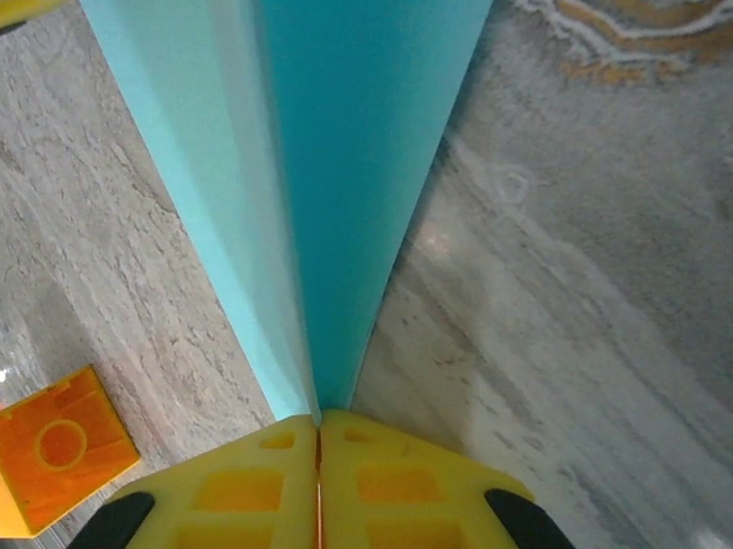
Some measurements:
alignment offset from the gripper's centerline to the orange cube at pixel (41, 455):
72 mm left; 35 mm down
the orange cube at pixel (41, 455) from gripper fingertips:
85 mm
